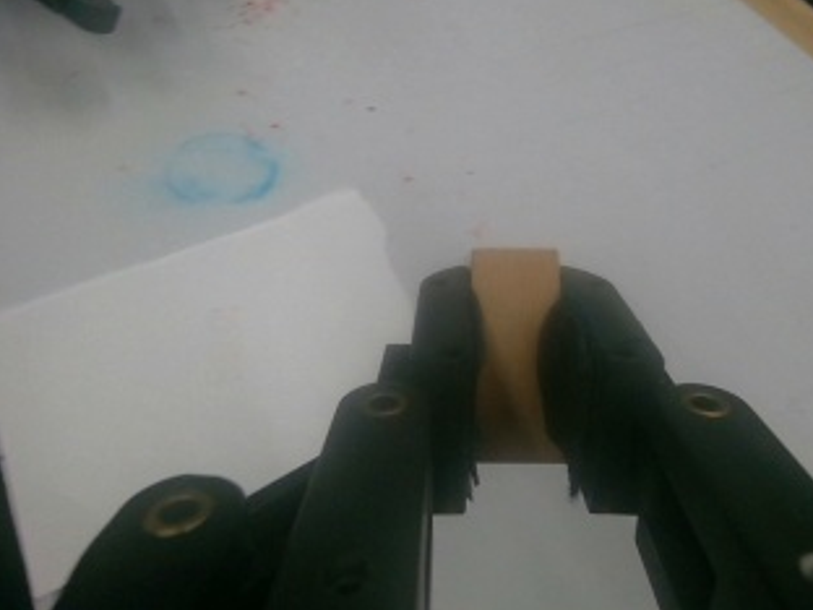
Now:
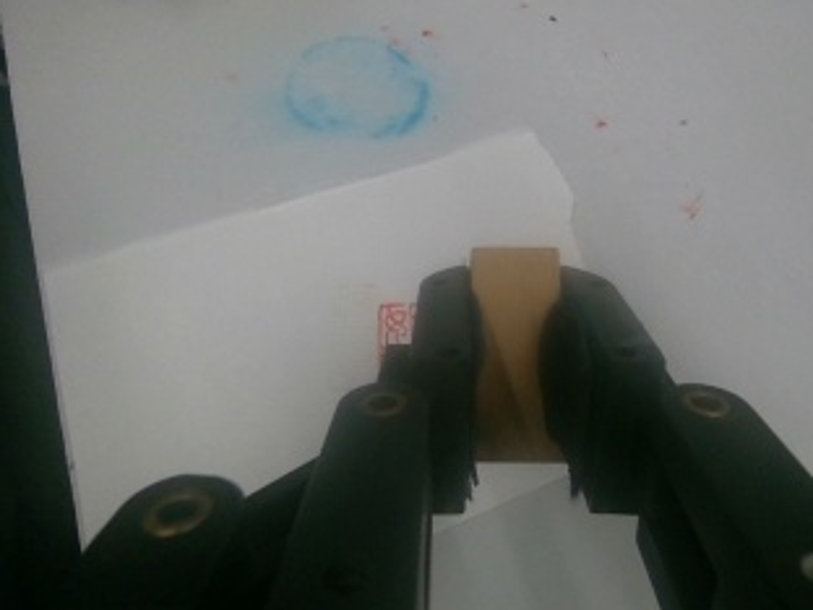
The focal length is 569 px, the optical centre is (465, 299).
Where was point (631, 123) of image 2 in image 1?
[432, 177]
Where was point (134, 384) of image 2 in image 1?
[51, 393]
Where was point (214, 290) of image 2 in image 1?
[114, 321]
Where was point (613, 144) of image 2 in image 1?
[418, 193]
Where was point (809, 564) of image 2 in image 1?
on the gripper
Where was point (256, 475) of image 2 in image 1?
[151, 446]
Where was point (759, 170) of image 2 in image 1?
[526, 202]
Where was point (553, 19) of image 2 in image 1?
[372, 109]
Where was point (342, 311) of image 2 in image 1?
[214, 326]
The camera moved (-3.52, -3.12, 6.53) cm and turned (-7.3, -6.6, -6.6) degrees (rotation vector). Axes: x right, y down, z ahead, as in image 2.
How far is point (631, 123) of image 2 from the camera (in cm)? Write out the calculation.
Match in image 1: (432, 177)
Lens distortion: small
With the camera's turn undone = (432, 177) rotated by (7.3, 6.6, 6.6) degrees = (517, 99)
Disparity in x = 517 - 631 = -114 px
Pixels from centre = 517 - 465 = 52 px
Depth = (focal length * move right - pixels from centre * move ahead) / disparity = (569 * (-3.52) - 52 * 6.53) / (-114) = (-2002.88 - 339.56) / (-114) = -2342.44 / (-114) = 20.5 cm
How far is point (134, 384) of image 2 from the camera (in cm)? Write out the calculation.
Match in image 1: (51, 393)
Lens distortion: small
With the camera's turn undone = (51, 393) rotated by (7.3, 6.6, 6.6) degrees = (143, 275)
Disparity in y = 275 - 384 = -109 px
Pixels from centre = 275 - 299 = -24 px
Depth = (focal length * move down - pixels from centre * move ahead) / disparity = (569 * (-3.12) - (-24) * 6.53) / (-109) = (-1775.28 - (-156.72)) / (-109) = -1618.56 / (-109) = 14.8 cm
